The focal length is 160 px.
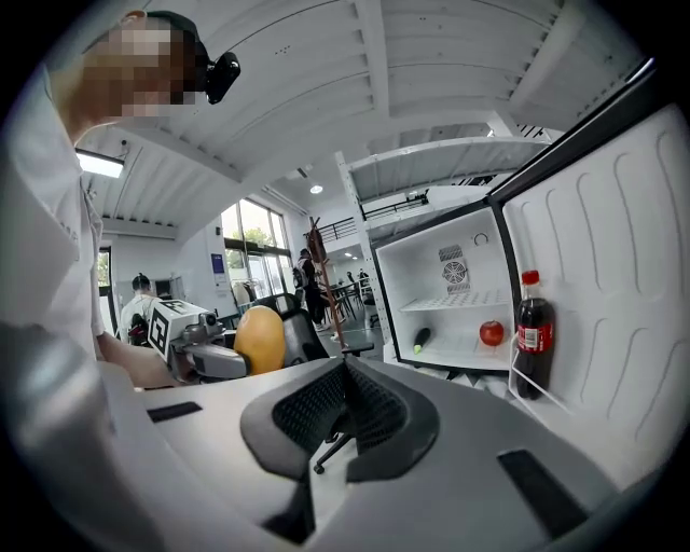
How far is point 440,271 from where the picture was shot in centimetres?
59.1

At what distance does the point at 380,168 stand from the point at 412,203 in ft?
19.839

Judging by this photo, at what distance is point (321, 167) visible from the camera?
4.532 metres

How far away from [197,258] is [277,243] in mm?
3285

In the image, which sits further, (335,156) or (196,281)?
(196,281)

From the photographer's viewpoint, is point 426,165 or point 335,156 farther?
point 426,165

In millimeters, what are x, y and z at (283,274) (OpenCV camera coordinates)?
(-2316, -95, 5715)

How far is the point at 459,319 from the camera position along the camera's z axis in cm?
54.7

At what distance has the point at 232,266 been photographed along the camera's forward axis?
12.074 feet

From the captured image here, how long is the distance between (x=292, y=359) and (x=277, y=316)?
0.897 meters

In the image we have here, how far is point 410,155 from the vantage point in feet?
2.921

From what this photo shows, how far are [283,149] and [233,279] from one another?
3.339m

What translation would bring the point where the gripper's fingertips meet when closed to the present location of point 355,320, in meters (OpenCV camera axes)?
(0.182, 0.825, 3.092)

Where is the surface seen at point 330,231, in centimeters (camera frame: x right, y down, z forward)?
(-67.9, -193.4, 671.3)

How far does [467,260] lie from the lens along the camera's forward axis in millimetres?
507

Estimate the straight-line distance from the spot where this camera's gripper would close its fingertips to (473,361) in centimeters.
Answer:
51.5

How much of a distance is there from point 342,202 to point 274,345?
6992 mm

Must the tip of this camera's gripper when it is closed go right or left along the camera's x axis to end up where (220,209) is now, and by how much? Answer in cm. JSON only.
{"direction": "left", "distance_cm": 184.1}

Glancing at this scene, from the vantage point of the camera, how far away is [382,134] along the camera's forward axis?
1.432 metres

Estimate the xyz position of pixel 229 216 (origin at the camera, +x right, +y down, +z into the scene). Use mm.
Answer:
(-3181, -1651, 3710)

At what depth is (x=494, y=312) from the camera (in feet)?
1.453

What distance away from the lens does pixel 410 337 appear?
0.596 meters

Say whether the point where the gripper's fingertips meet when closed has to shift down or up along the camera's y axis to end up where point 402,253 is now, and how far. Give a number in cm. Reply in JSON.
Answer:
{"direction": "up", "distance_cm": 14.8}

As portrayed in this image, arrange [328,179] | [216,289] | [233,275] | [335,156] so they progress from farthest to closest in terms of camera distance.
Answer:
1. [328,179]
2. [233,275]
3. [216,289]
4. [335,156]

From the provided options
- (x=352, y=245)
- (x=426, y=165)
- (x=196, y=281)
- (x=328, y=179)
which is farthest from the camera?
(x=352, y=245)

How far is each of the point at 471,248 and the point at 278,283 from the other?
5690mm

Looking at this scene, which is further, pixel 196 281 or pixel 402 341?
pixel 196 281
